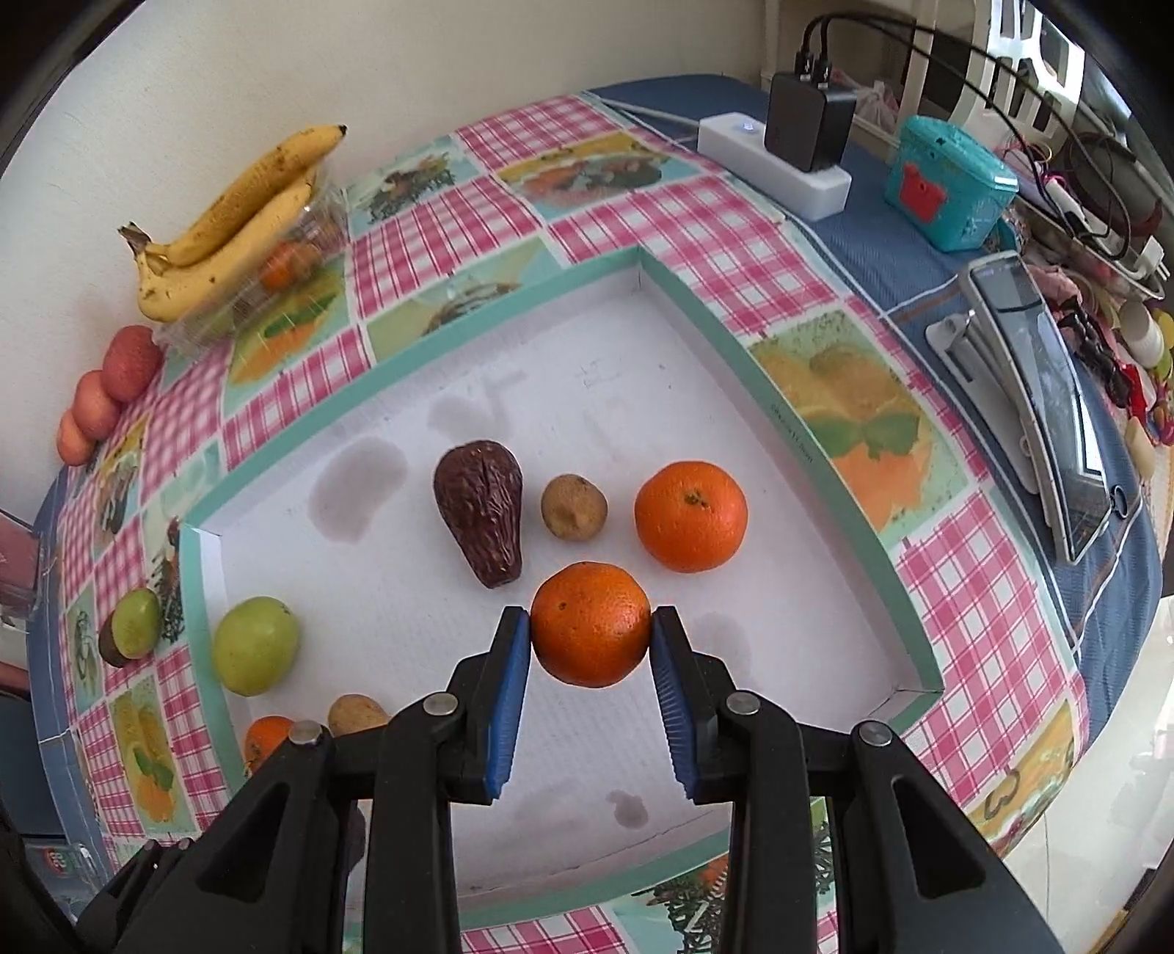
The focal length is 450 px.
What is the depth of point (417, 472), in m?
0.187
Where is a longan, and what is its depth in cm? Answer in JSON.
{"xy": [574, 507], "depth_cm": 15.2}
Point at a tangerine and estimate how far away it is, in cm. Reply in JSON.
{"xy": [591, 624], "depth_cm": 10.7}
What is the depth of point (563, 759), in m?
0.143
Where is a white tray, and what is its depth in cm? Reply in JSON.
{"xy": [412, 412], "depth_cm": 19.8}
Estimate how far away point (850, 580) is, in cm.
14.6
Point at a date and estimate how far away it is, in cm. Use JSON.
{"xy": [479, 511], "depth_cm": 15.1}
